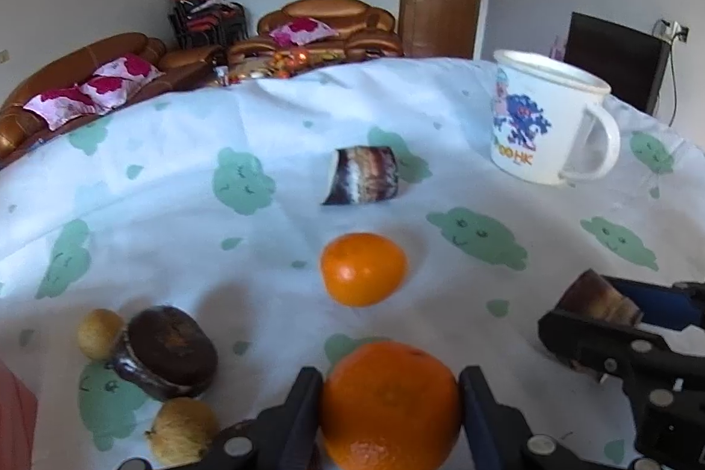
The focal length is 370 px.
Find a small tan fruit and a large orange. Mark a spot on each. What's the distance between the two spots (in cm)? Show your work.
Small tan fruit: at (99, 333), depth ≈ 13.1 cm
Large orange: at (391, 411), depth ≈ 9.7 cm
Gap across the image ≈ 13.7 cm
Depth gap = 13.1 − 9.7 = 3.4 cm
Distance = √(gap across the image² + depth gap²) = √(13.7² + 3.4²) = 14.1 cm
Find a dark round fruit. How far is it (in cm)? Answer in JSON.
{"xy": [170, 352], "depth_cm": 12.0}
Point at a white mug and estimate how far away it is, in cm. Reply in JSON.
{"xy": [546, 131], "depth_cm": 24.1}
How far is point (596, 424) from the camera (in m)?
0.134
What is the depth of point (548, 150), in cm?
25.3
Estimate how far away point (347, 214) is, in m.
0.226
